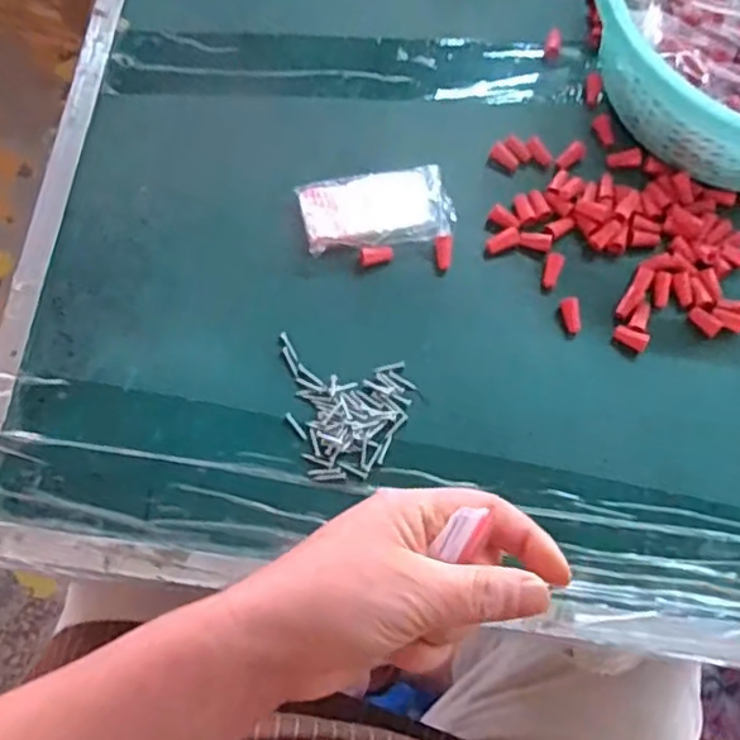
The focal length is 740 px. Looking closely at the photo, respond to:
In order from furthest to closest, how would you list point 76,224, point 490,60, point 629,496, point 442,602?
point 490,60 → point 76,224 → point 629,496 → point 442,602

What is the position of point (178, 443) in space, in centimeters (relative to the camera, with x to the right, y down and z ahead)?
(-12.2, 4.7, 47.2)

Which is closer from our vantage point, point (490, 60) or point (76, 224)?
point (76, 224)

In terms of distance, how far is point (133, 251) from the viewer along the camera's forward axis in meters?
0.518

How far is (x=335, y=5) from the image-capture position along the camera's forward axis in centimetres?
60.7

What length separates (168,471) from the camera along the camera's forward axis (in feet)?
1.532

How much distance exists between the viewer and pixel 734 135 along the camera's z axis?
0.498 meters

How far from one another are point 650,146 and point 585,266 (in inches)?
4.07

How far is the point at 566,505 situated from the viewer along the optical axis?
1.559 feet

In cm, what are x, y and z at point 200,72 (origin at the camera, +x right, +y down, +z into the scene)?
(-12.9, -22.6, 57.2)

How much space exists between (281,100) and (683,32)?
0.300 meters

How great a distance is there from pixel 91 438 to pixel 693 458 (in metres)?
0.392

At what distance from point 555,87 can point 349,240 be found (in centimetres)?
21.3

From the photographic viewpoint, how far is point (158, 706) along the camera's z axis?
0.274 meters

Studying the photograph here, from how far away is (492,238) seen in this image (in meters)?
0.531

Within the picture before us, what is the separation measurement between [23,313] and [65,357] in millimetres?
45

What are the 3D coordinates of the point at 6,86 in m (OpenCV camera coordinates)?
(-0.651, -0.507, 1.340)

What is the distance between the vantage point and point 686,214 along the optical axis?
1.775ft

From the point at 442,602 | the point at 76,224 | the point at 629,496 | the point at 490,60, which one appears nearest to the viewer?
the point at 442,602

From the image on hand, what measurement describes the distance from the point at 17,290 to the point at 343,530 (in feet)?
1.094

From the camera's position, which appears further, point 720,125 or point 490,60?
point 490,60

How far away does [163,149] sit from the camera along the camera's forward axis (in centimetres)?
54.4

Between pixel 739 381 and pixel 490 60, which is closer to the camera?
pixel 739 381
